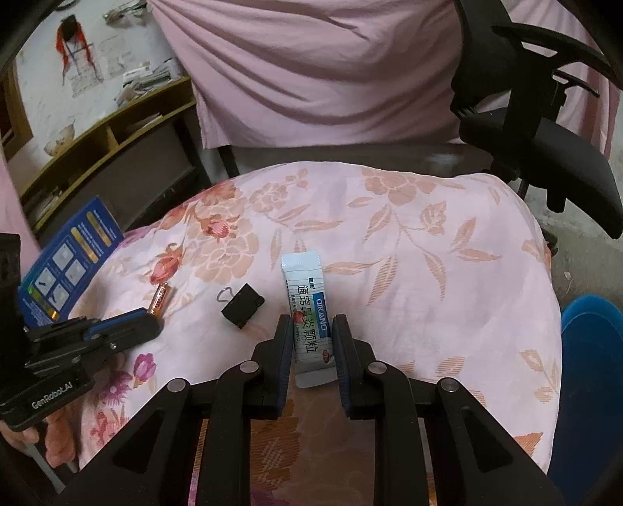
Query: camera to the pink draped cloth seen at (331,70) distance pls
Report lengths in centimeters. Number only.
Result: 64
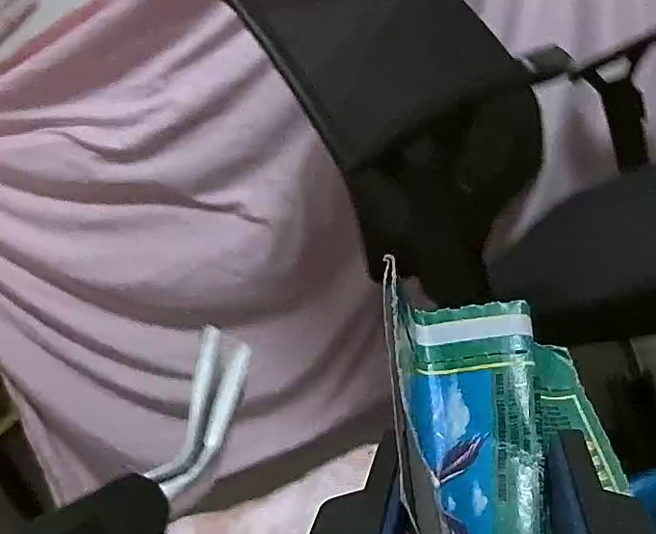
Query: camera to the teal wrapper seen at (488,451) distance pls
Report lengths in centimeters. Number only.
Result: 9
